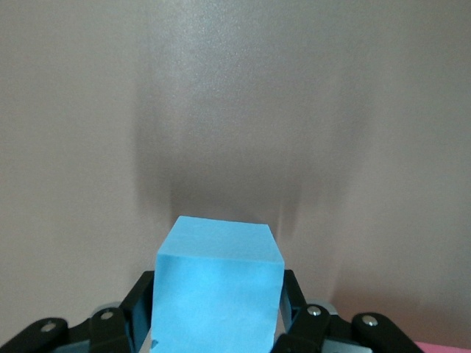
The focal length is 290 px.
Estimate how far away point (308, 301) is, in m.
0.190
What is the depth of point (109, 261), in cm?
18.9
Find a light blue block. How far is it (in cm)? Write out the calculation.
Location: (218, 282)
Endpoints: (155, 283), (279, 294)
Span in pixels = sqrt((279 - 155)^2 + (294 - 283)^2) = 124 px
Real span: about 5.7 cm
Distance = focal length * real span / span in pixels = 290 * 5.7 / 124 = 13.3 cm
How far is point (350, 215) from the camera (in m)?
0.189
